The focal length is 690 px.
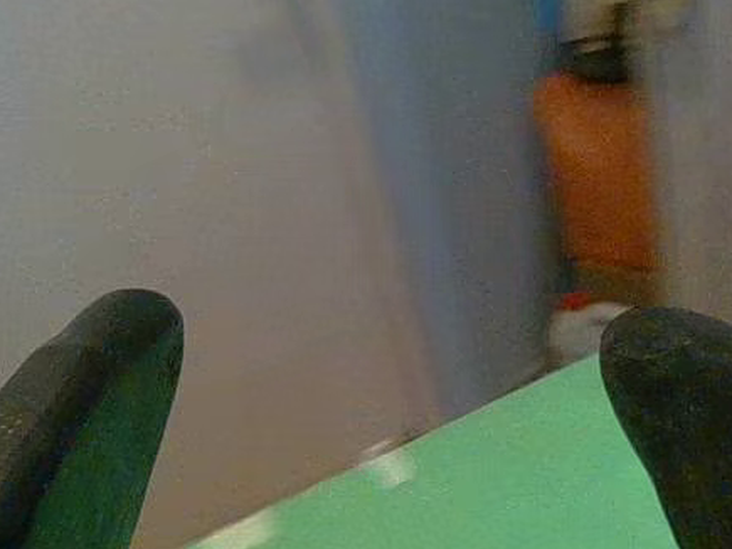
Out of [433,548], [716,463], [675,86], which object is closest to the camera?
[716,463]

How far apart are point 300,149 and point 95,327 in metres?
0.81

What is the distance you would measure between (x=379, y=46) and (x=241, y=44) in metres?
0.19

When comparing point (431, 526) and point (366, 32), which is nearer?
point (431, 526)

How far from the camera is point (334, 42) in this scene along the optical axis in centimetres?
87.4

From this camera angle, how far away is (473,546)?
0.38 m

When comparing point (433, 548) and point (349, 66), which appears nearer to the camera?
point (433, 548)

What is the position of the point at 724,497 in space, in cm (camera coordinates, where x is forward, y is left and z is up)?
(7.6, -3.9, -2.5)

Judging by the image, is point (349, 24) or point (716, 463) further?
point (349, 24)

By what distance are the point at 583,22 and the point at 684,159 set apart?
264 millimetres

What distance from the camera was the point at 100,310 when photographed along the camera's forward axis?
90 millimetres

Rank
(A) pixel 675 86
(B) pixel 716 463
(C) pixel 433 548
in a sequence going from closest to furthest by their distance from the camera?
(B) pixel 716 463
(C) pixel 433 548
(A) pixel 675 86

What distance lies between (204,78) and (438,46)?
1.107 ft

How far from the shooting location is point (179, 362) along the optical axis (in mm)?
106

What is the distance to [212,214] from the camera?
0.84m

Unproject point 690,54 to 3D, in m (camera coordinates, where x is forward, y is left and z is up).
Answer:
(0.786, -0.373, 0.252)

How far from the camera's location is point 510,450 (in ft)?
1.48

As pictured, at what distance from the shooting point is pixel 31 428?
64 millimetres

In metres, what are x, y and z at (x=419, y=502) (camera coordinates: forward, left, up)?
(0.426, -0.033, -0.141)

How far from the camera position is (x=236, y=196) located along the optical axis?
0.85 metres

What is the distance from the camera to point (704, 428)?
0.08 m

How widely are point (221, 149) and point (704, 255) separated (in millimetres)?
620

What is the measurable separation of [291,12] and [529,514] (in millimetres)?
671
